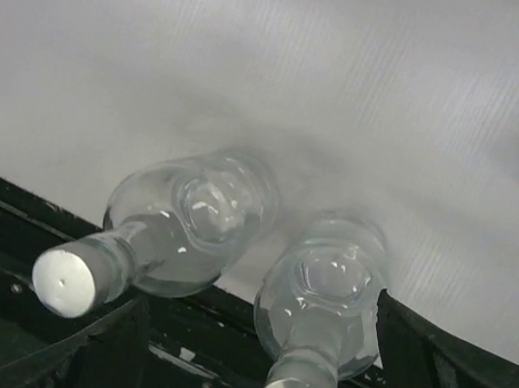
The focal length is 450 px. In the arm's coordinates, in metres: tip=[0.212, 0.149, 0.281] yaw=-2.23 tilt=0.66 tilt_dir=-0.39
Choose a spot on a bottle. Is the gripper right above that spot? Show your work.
Bottle: at (183, 219)
Where the gripper would land: (334, 197)
Offset right in the image ≈ -0.078 m
Offset up in the image ≈ 0.006 m, ignoring height (the point only appears below the landing spot because of the viewpoint)
Image right, in the arm's axes = (cos(yaw), sin(yaw)) = (cos(-2.23), sin(-2.23)) = (-0.612, -0.790)
Image up, in the arm's axes = (-sin(yaw), cos(yaw)) = (0.790, -0.612)
Move = offset right × image right + offset up × image up = -0.078 × (-0.612, -0.790) + 0.006 × (0.790, -0.612) = (0.052, 0.058) m
Target = tip + move = (0.212, 0.149) + (0.052, 0.058) = (0.264, 0.207) m
Length of the move = √(0.052² + 0.058²) = 0.078 m
Lined up (within 0.02 m)? 0.078 ≥ 0.02, so no
